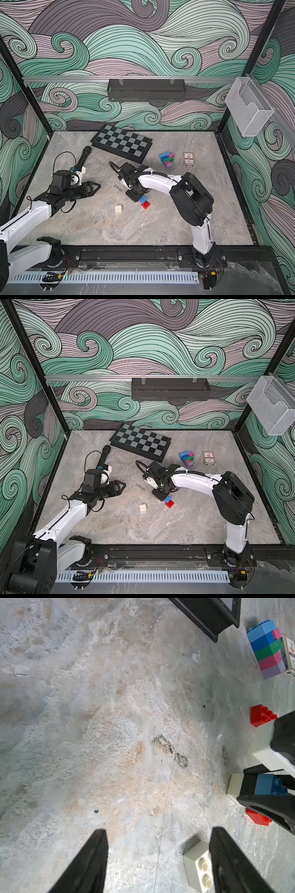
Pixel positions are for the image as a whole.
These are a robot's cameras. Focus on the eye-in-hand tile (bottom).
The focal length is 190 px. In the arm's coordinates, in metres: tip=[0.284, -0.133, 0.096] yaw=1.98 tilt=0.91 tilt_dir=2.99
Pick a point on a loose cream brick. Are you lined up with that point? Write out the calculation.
Loose cream brick: pixel (198, 866)
Where the gripper would land if lowered vertically: (98, 813)
Error right in the picture: about 0.101 m
Error up in the picture: about -0.053 m
Picture right, in the arm's axes = (cos(yaw), sin(yaw)) = (cos(1.98), sin(1.98)) = (-0.398, 0.917)
Picture up, in the arm's axes = (-sin(yaw), cos(yaw)) = (-0.917, -0.398)
Move = error right * picture right + error up * picture up = 0.101 * (-0.398, 0.917) + (-0.053) * (-0.917, -0.398) = (0.008, 0.114) m
New position = tip + move = (0.284, -0.133) + (0.008, 0.114) = (0.292, -0.019) m
Length of the move = sqrt(0.008^2 + 0.114^2) = 0.114 m
Lined up (within 0.02 m)? 0.114 >= 0.02, so no
